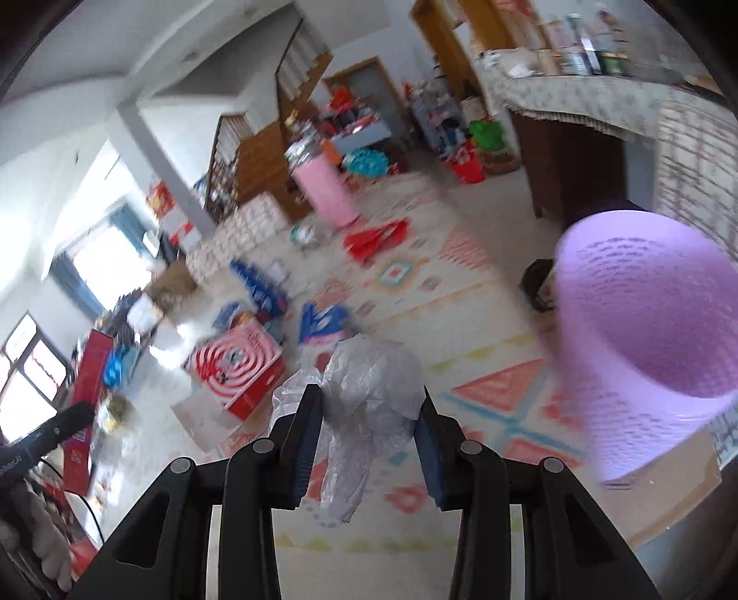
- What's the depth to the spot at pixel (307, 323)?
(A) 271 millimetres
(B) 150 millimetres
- (A) 271 millimetres
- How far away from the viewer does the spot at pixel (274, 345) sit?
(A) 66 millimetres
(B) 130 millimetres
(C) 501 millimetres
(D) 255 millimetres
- (D) 255 millimetres
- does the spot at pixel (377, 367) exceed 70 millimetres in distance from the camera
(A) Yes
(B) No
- (A) Yes
